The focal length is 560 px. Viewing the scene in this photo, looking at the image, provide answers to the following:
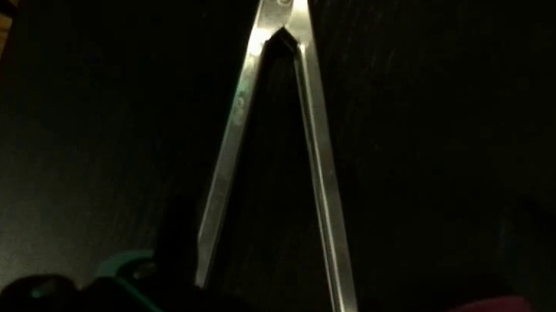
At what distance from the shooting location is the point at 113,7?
238 millimetres

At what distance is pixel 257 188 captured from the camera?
253 mm

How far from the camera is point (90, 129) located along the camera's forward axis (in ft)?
0.778

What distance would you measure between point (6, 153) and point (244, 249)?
111mm

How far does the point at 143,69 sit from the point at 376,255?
0.448 feet

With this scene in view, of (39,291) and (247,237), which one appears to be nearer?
(39,291)

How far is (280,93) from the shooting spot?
254mm

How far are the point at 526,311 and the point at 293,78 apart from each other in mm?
155

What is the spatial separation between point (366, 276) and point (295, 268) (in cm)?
3.4

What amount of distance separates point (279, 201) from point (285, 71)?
0.193ft

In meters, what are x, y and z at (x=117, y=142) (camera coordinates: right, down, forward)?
(-0.070, -0.006, 0.240)

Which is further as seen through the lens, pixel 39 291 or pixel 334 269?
pixel 334 269

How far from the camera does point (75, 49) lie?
23.5 centimetres

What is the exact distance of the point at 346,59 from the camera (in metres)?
0.261

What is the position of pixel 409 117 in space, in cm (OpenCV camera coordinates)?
(6.1, -1.8, 26.8)

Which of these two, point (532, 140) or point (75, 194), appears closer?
point (75, 194)

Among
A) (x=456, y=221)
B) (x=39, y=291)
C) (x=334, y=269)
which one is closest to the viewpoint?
(x=39, y=291)

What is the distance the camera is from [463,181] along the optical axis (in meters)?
0.274

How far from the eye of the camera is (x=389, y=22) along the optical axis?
265 mm

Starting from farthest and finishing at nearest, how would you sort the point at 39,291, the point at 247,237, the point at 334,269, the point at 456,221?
the point at 456,221, the point at 247,237, the point at 334,269, the point at 39,291

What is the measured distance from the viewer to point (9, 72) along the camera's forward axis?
0.230 meters

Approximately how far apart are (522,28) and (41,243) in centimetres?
24.4

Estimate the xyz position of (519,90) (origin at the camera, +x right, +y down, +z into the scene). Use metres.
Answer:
(0.116, -0.032, 0.279)
